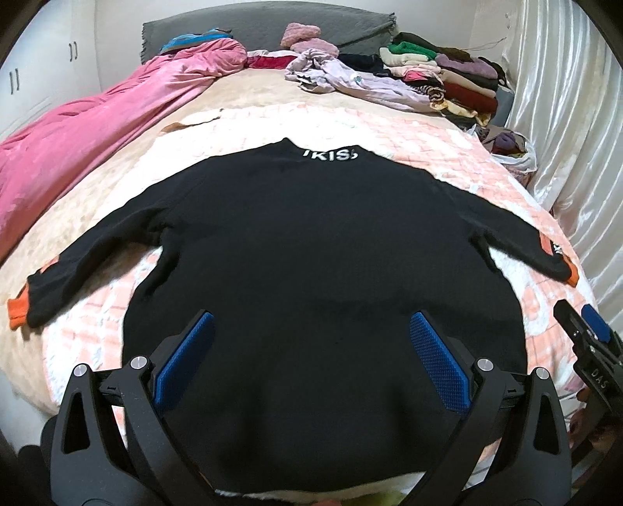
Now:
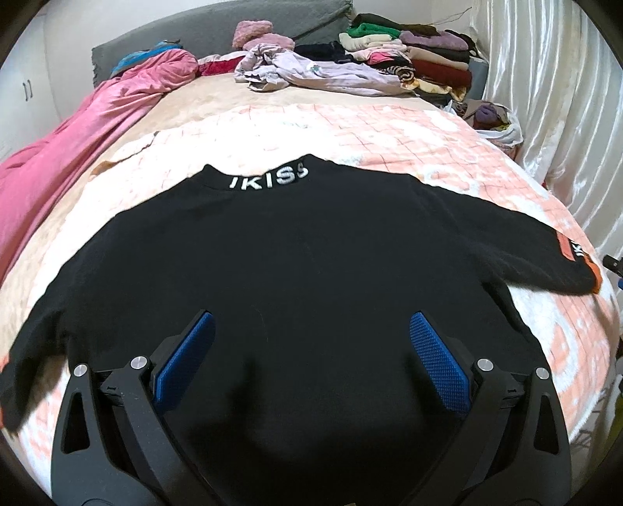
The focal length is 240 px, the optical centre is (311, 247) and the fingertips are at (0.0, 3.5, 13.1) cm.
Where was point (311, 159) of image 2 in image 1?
[359, 148]
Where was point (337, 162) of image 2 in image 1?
[377, 154]
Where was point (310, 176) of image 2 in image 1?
[358, 159]
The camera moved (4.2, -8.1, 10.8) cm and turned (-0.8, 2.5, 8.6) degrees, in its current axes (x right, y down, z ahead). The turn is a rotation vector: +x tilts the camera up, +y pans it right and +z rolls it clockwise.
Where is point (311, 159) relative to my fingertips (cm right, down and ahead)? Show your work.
In image 1: (359, 148)
Lens distortion: too large to triangulate
Depth ≈ 29.0 cm
Right of the camera ≈ 0.1 cm
Down from the camera ≈ -11.2 cm
From the fingertips = (right, down, depth) - fingertips = (0.1, -11.2, 29.0) - (0.0, 3.5, 13.1) = (0.1, -14.7, 15.9) cm
Is that point where the fingertips would close? no
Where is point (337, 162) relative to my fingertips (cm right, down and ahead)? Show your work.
In image 1: (377, 154)
Lens distortion: too large to triangulate
Depth ≈ 31.6 cm
Right of the camera ≈ 3.7 cm
Down from the camera ≈ -11.7 cm
From the fingertips = (right, down, depth) - fingertips = (3.7, -11.7, 31.6) - (0.0, 3.5, 13.1) = (3.7, -15.2, 18.5) cm
Is that point where the fingertips would close? no
